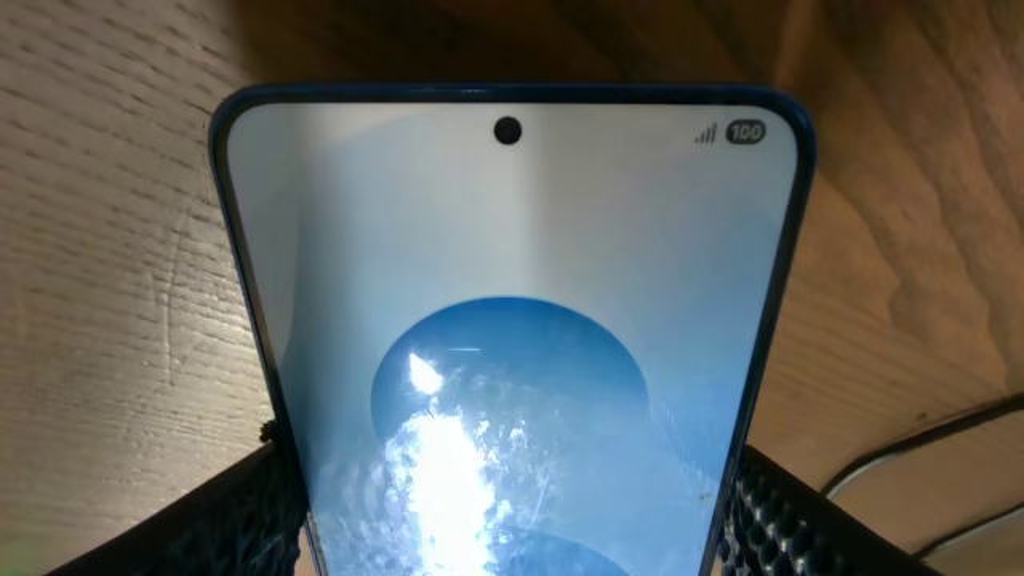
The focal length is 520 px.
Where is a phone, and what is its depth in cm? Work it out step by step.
Pixel: (514, 242)
Edge pixels: (255, 330), (772, 330)
Apparent span = 772 - 255 = 517 px
Physical span ≈ 7.3 cm
Distance = focal length * physical span / apparent span = 520 * 7.3 / 517 = 7.3 cm
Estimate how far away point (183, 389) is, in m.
0.119
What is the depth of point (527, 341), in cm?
7.3
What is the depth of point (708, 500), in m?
0.087
